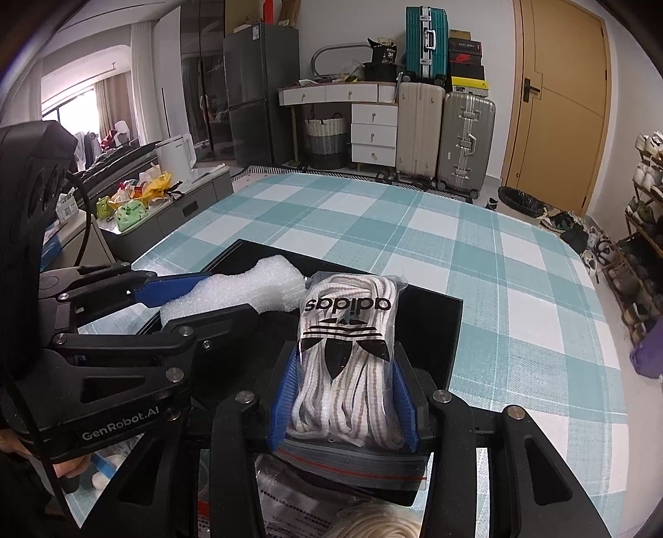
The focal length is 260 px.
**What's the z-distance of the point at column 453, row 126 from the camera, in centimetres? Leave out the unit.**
128.7

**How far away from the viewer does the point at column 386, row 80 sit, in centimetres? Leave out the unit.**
130.5

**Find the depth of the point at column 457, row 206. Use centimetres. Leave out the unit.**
41.1

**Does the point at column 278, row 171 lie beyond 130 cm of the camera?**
Yes.

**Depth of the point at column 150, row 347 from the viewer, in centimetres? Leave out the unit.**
7.6

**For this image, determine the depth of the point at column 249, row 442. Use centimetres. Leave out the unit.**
6.3

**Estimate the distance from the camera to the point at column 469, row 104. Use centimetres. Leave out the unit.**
113.0

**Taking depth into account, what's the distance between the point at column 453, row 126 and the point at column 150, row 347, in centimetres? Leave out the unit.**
178.9

